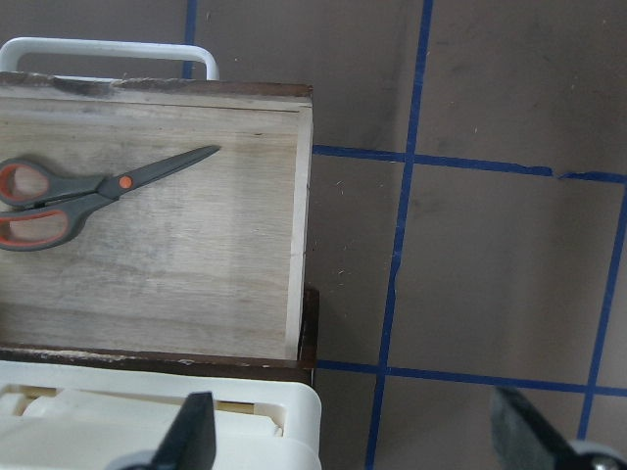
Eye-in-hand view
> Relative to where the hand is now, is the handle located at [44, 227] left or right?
That's left.
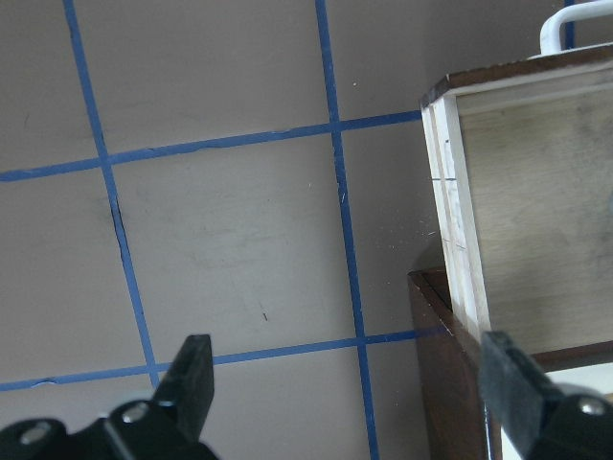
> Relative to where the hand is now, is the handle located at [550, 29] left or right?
That's right.
